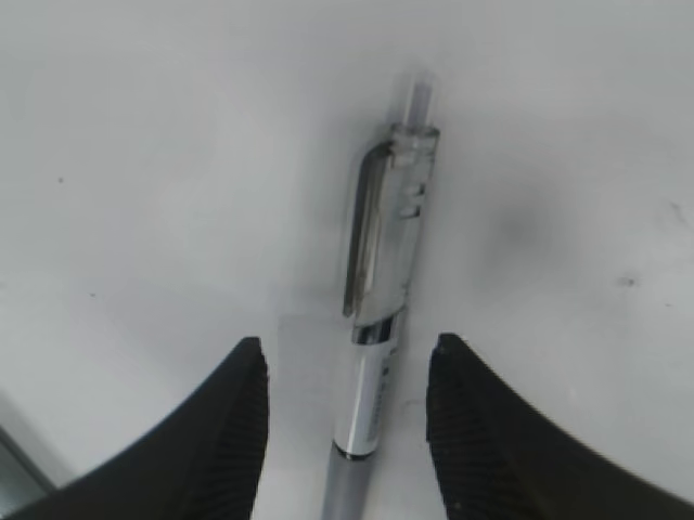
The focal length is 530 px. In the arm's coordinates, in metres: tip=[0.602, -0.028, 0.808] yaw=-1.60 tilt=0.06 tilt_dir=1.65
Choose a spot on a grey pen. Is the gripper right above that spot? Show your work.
Grey pen: pixel (382, 325)
Going straight down, the gripper lands at: (345, 328)
Error right in the image ≈ 0.009 m
Error up in the image ≈ 0.002 m
Image right, in the arm's axes = (cos(yaw), sin(yaw)) = (cos(-1.60), sin(-1.60)) = (-0.029, -1.000)
Image up, in the arm's axes = (-sin(yaw), cos(yaw)) = (1.000, -0.029)
Move = error right × image right + error up × image up = 0.009 × (-0.029, -1.000) + 0.002 × (1.000, -0.029) = (0.002, -0.009) m
Target = tip + move = (0.602, -0.028) + (0.002, -0.009) = (0.604, -0.037) m
Length of the move = √(0.002² + (-0.009)²) = 0.009 m
Lined up (within 0.02 m)? 0.009 < 0.02, so yes
